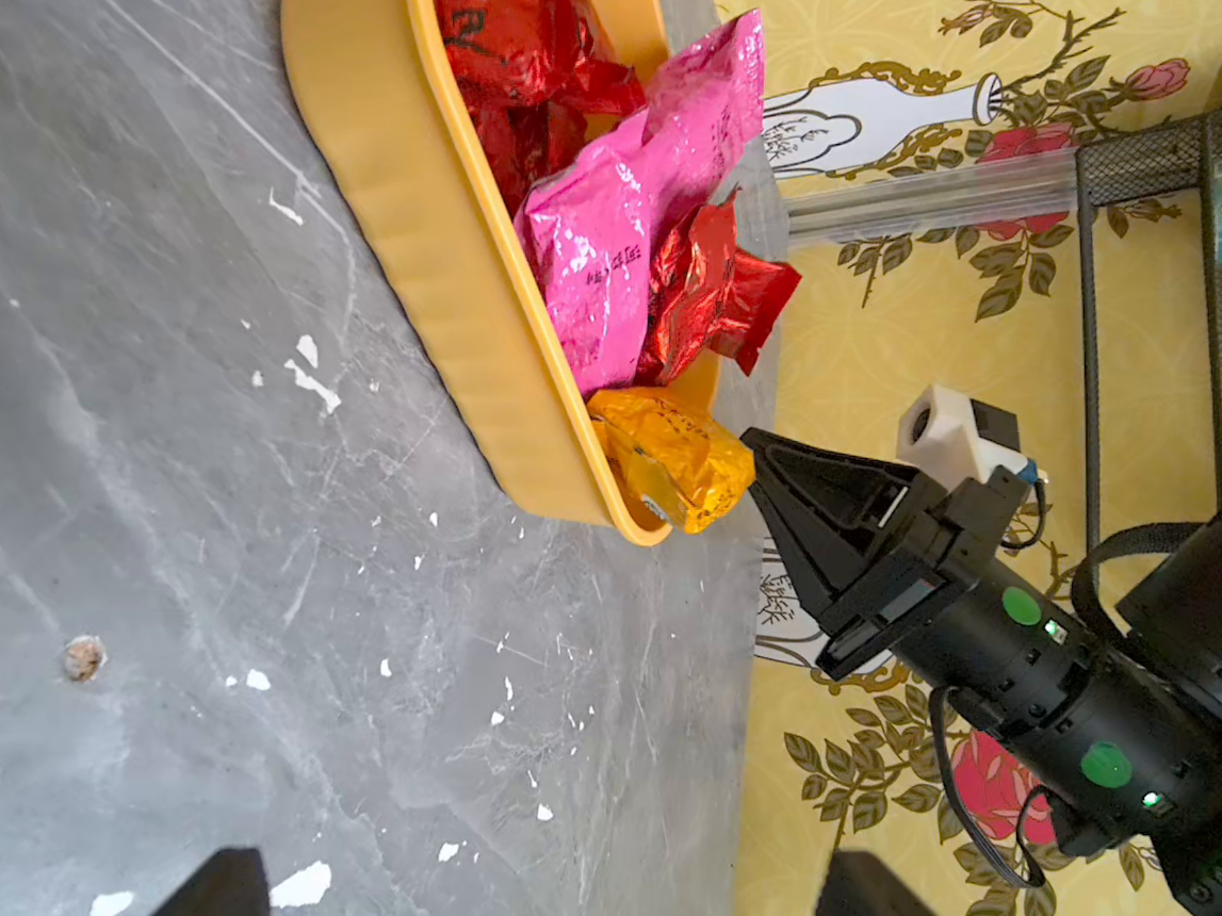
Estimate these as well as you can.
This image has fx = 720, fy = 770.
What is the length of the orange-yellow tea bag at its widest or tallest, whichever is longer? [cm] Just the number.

6.5

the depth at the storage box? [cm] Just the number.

20.1

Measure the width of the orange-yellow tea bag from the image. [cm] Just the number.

3.7

